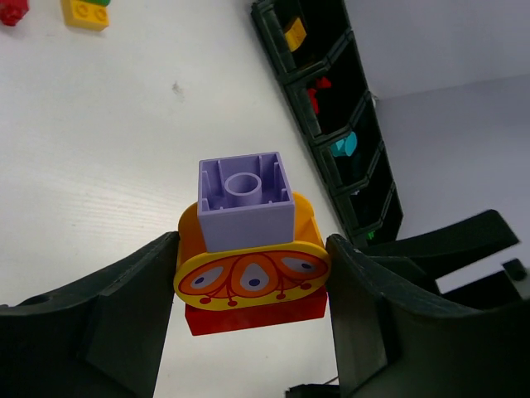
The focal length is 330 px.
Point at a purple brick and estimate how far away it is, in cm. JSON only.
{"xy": [245, 211], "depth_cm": 10.0}
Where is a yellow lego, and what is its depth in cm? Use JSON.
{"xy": [81, 14], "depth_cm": 27.4}
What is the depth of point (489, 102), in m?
0.762
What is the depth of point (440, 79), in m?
0.799
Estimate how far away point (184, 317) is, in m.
0.390
